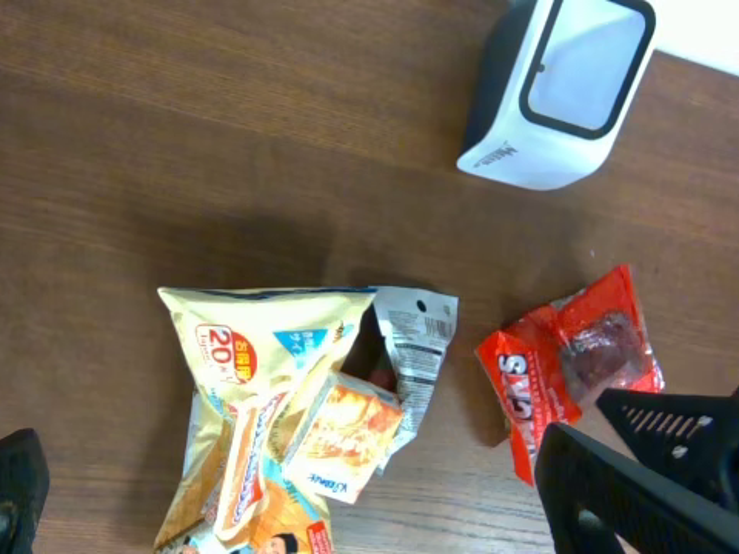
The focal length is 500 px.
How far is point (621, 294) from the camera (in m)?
0.338
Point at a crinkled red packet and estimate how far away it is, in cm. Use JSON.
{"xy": [573, 351], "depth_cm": 34.8}
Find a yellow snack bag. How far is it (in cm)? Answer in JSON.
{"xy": [268, 337], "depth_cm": 28.6}
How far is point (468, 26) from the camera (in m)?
0.384
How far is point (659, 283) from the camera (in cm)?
42.2
